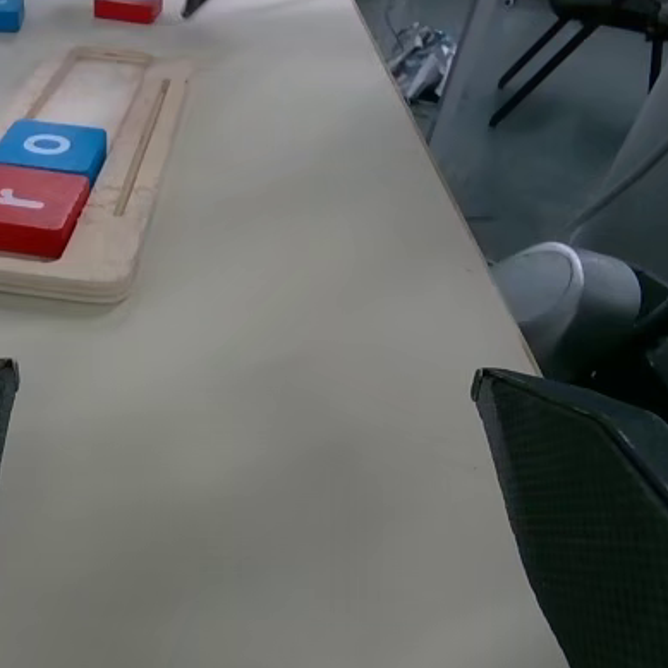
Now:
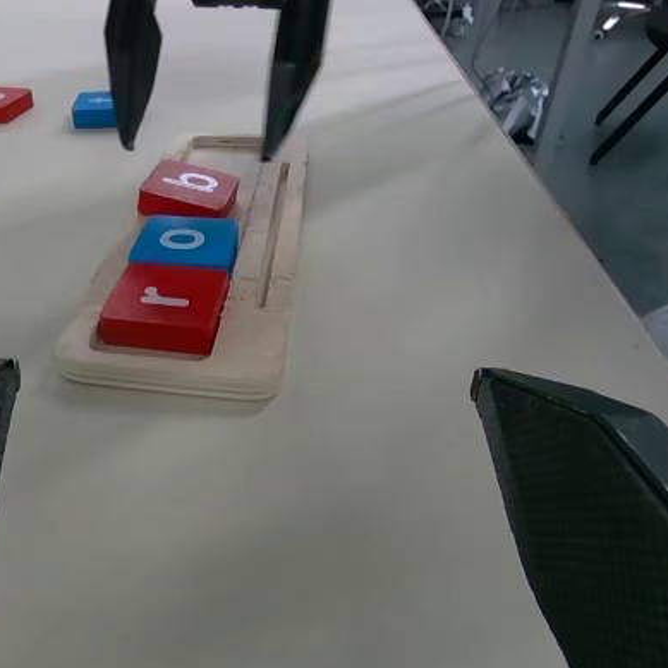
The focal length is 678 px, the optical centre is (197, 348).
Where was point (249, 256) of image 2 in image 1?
[115, 166]
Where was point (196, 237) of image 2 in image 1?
[61, 143]
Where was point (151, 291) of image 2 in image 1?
[7, 192]
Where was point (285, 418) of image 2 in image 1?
[131, 322]
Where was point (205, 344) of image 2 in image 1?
[56, 246]
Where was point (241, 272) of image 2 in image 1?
[104, 181]
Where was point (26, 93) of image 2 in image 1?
out of view
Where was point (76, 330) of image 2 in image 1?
out of view
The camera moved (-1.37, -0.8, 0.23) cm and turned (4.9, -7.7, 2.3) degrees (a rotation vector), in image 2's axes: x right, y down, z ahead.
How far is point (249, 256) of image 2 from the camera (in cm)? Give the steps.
Match in image 1: (115, 166)
Lens distortion: small
With the camera's turn undone = (115, 166) rotated by (-4.9, 7.7, -2.3) degrees = (201, 230)
Parallax in x = 201 - 249 = -48 px
Pixels from centre = 201 - 197 = 4 px
Depth = (focal length * move right - pixels from centre * move ahead) / parallax = (678 * (-1.37) - 4 * 0.23) / (-48) = (-928.86 - 0.92) / (-48) = -929.78 / (-48) = 19.4 cm
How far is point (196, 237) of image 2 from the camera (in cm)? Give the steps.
Match in image 1: (61, 143)
Lens distortion: small
With the camera's turn undone = (61, 143) rotated by (-4.9, 7.7, -2.3) degrees = (149, 212)
Parallax in x = 149 - 196 = -47 px
Pixels from centre = 149 - 197 = -48 px
Depth = (focal length * move right - pixels from centre * move ahead) / parallax = (678 * (-1.37) - (-48) * 0.23) / (-47) = (-928.86 - (-11.04)) / (-47) = -917.82 / (-47) = 19.5 cm
